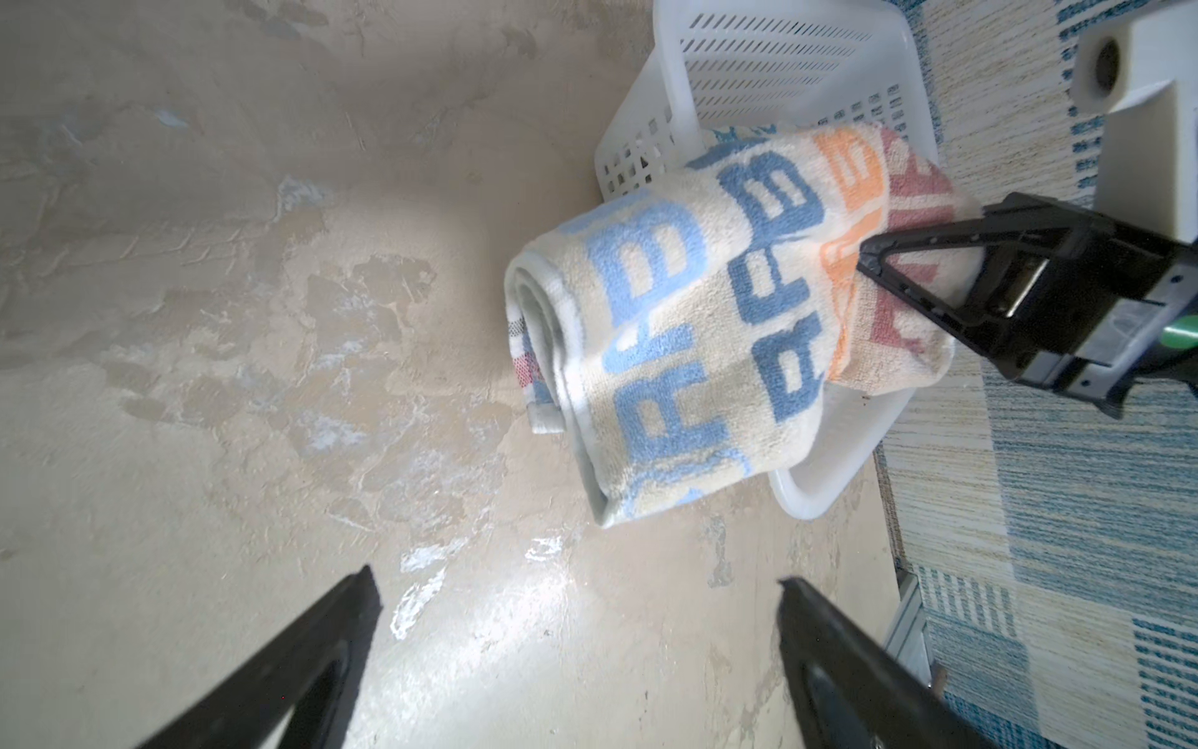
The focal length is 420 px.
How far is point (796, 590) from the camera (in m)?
0.09
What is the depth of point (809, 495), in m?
0.23
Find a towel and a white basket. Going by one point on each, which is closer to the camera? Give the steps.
Towel: at (692, 305), depth ≈ 18.4 cm
White basket: at (763, 60), depth ≈ 30.0 cm
Compare the depths: 18.4 < 30.0
Closer: towel
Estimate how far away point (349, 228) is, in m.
0.20
